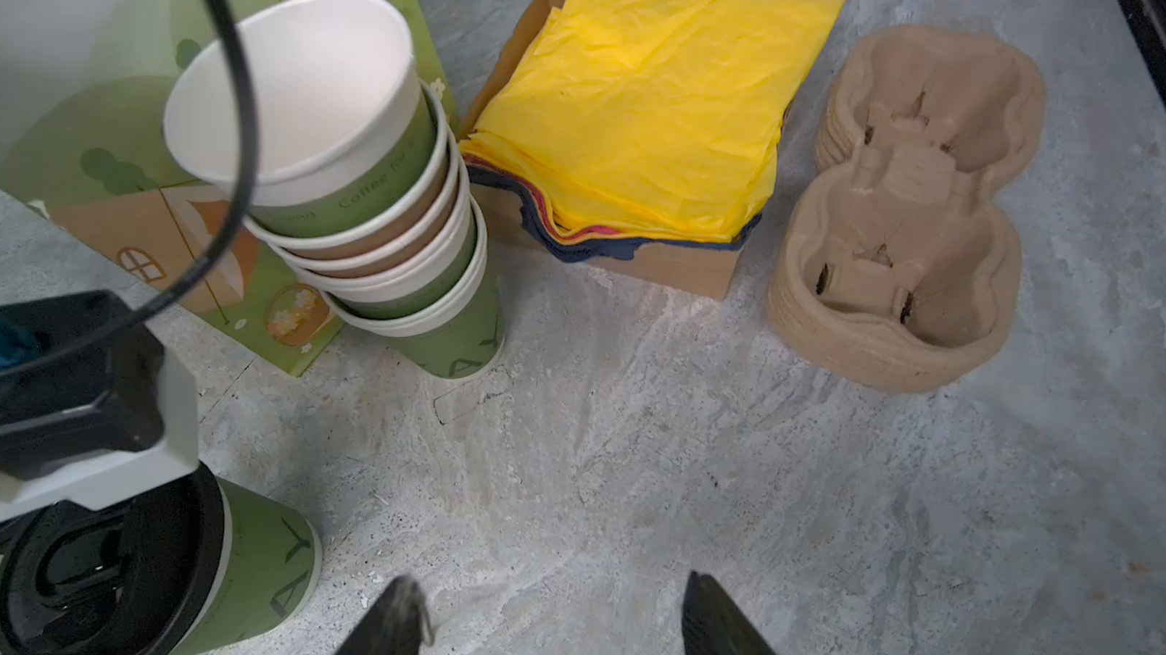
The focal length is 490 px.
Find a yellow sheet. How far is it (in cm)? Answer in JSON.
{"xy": [647, 113], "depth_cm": 35.6}
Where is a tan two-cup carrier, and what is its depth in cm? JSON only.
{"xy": [904, 211], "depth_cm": 27.4}
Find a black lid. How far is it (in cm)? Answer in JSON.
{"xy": [171, 567], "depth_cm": 19.6}
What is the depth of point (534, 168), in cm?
33.3
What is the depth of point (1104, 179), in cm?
34.3
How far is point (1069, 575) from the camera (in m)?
0.25
